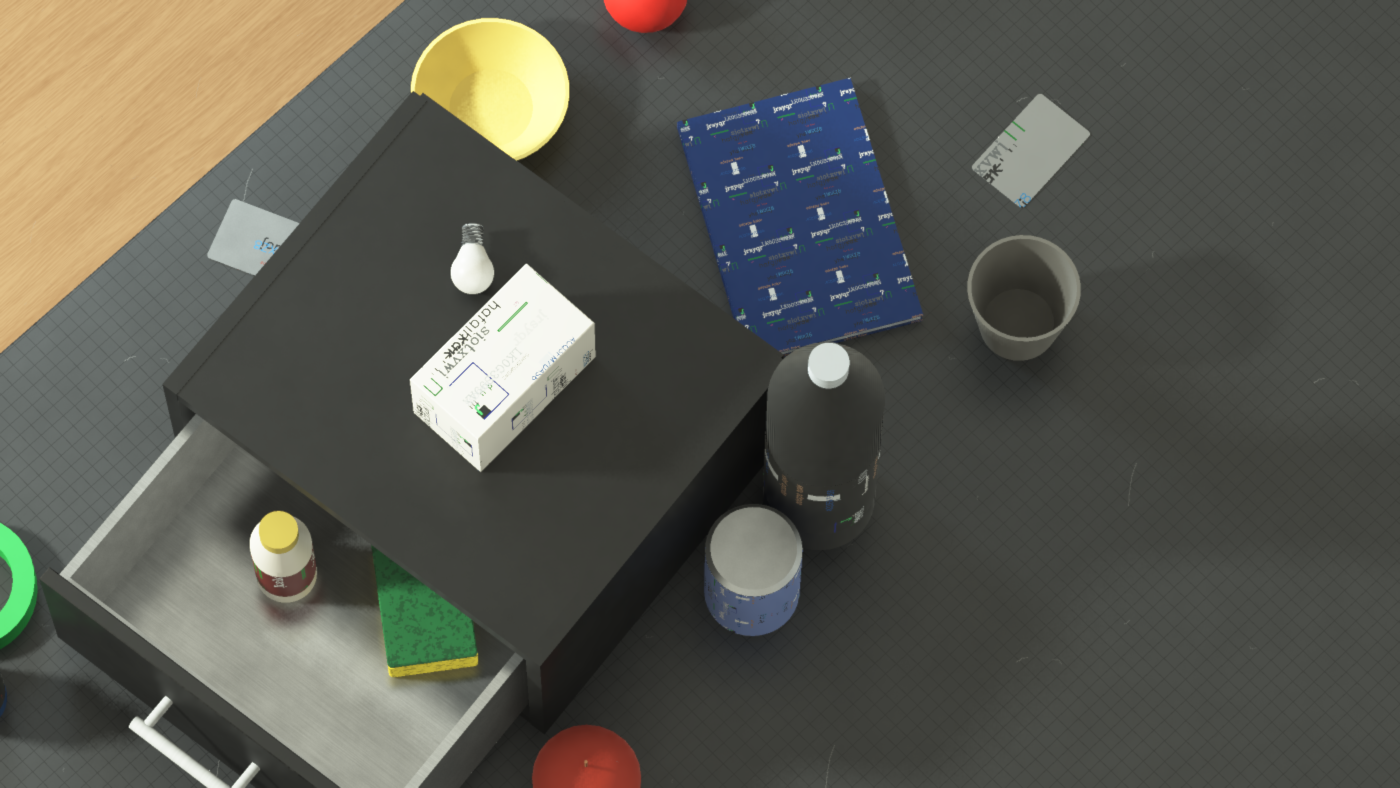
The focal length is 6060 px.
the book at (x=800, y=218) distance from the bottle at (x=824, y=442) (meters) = 0.4
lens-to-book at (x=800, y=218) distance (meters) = 4.8
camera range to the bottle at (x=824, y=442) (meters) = 4.5
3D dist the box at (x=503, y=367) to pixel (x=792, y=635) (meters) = 0.4
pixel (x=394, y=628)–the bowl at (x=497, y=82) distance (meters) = 0.5
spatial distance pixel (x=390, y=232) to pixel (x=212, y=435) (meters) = 0.2
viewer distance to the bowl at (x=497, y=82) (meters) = 4.8
